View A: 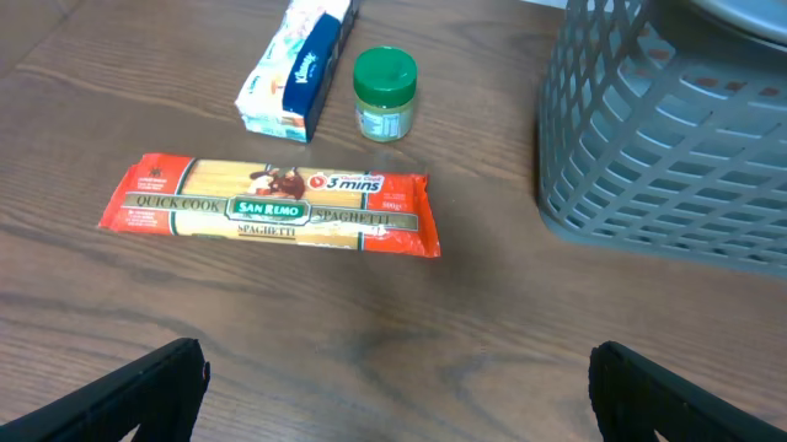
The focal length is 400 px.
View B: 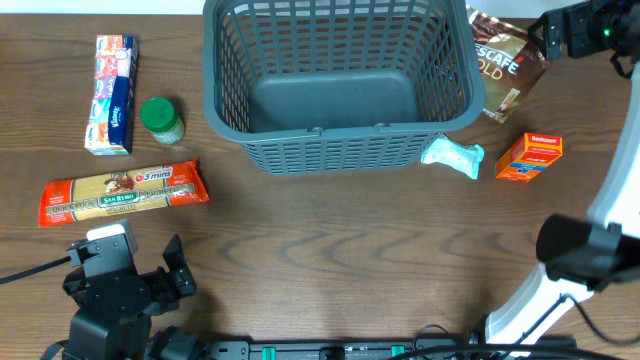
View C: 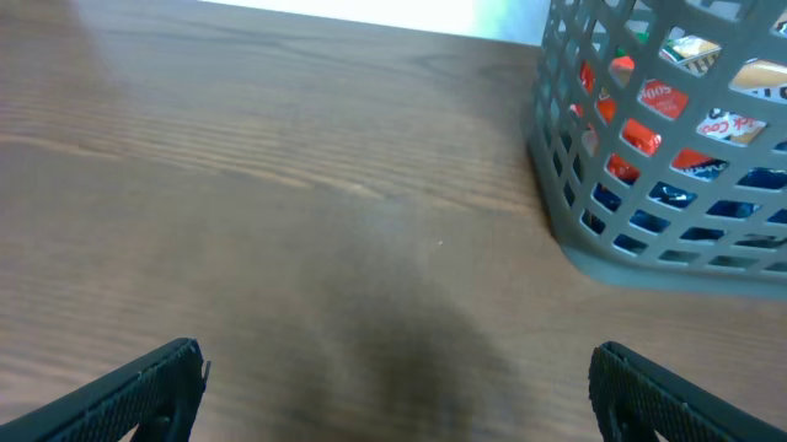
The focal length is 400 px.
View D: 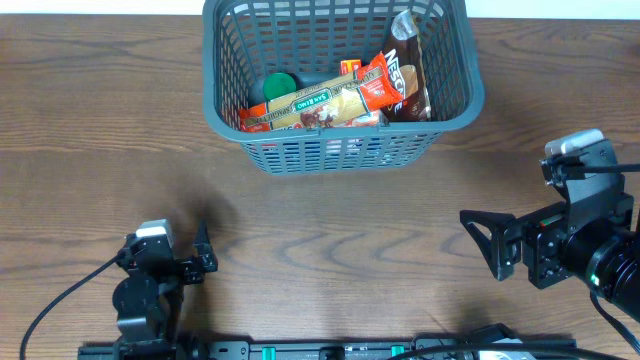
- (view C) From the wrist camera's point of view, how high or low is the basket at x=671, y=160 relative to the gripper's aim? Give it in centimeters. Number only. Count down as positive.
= -1.4
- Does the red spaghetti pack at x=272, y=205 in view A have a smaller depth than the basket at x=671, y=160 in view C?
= no
